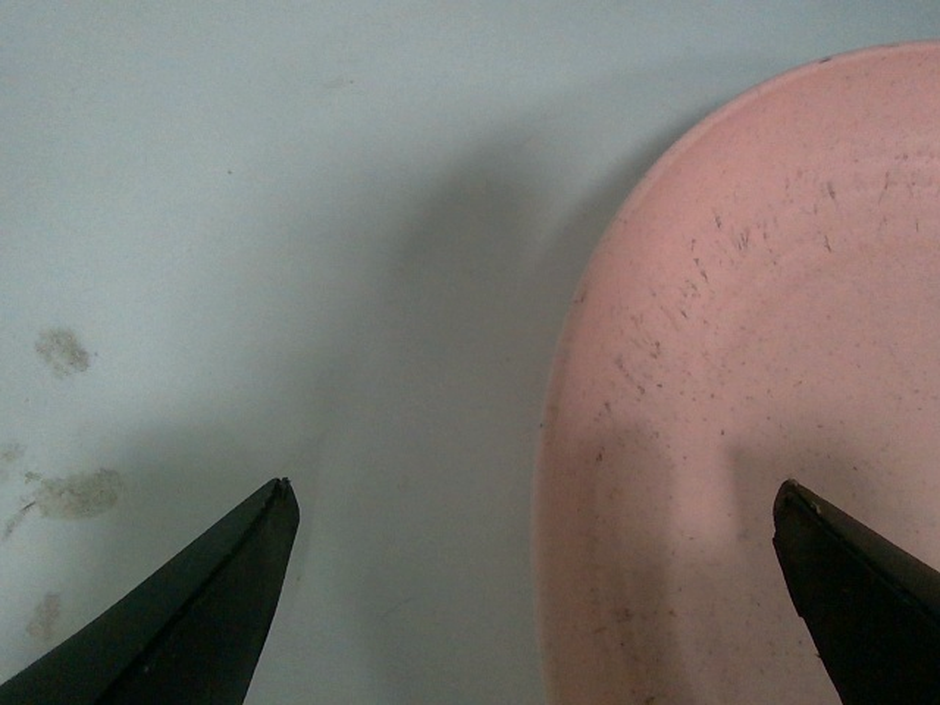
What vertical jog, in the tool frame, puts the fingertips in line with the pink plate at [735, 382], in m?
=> 0.002 metres up
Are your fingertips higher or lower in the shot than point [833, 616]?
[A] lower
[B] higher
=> B
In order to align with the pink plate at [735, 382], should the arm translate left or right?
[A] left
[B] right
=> B
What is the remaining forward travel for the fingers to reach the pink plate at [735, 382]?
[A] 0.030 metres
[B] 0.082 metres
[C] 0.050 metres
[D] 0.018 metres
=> A
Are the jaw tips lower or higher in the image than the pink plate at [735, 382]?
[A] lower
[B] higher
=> A
